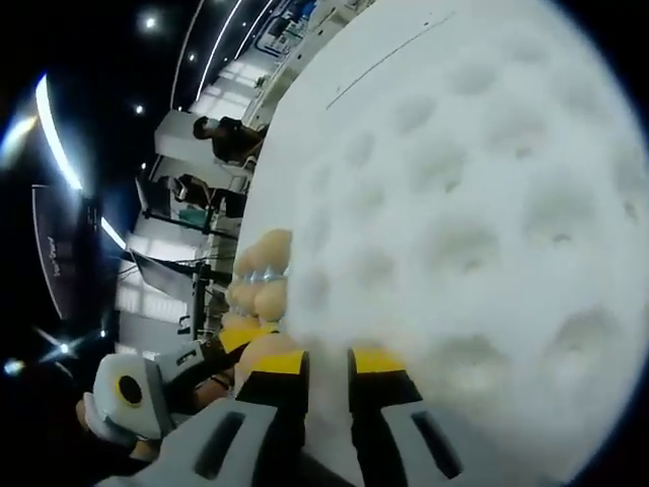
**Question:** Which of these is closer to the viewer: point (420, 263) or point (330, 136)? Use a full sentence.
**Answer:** When point (420, 263) and point (330, 136) are compared by distance to the camera, the closer is point (420, 263).

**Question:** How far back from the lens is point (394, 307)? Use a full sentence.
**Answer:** Along the camera's viewing axis, point (394, 307) is 4.0 inches out.

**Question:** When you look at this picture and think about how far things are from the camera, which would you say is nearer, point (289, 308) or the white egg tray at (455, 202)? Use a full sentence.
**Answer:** In this photo, of point (289, 308) and the white egg tray at (455, 202), the one closer to the camera is the white egg tray at (455, 202).

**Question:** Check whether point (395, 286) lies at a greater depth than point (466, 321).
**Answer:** yep

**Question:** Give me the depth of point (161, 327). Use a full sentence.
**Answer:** Relative to the camera, point (161, 327) sits at a depth of 113.6 inches.

